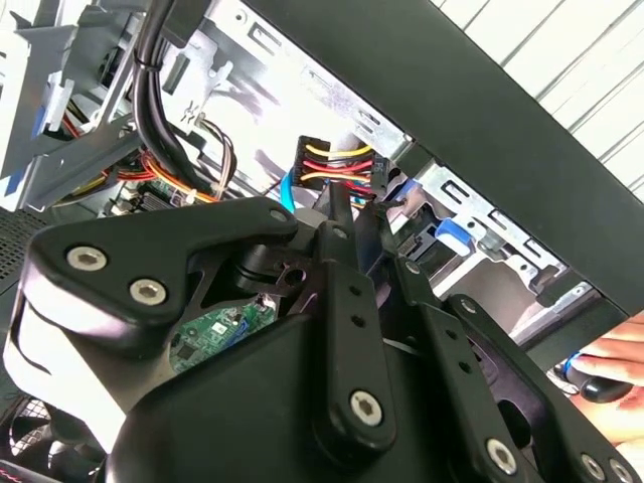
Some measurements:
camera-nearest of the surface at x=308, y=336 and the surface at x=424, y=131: The surface at x=308, y=336
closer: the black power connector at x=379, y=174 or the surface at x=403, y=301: The surface at x=403, y=301
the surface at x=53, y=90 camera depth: 148 millimeters
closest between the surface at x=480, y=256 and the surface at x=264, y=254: The surface at x=264, y=254
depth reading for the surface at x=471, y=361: 86 millimeters
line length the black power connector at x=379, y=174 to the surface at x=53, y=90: 127 millimeters
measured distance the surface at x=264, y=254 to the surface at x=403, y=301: 39 millimeters
